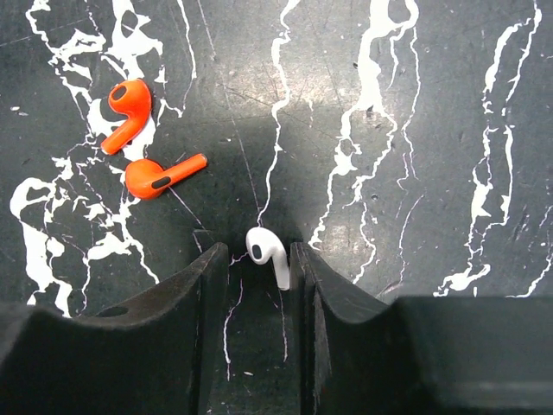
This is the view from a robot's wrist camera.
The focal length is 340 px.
From the lens, pixel column 405, row 137 is about 14.5 centimetres away.
Measured from the camera, pixel column 90, row 227 is 14.8 centimetres away.
Along the camera's viewing axis, pixel column 49, row 15 is 13.0 centimetres out.
